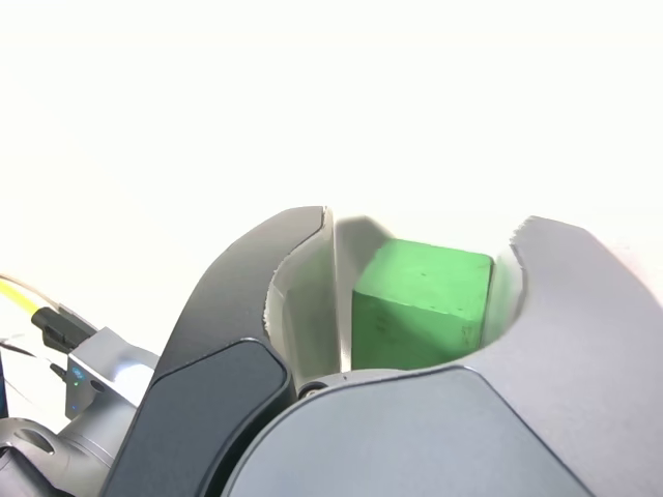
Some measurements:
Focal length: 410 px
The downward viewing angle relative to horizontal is 53 deg.
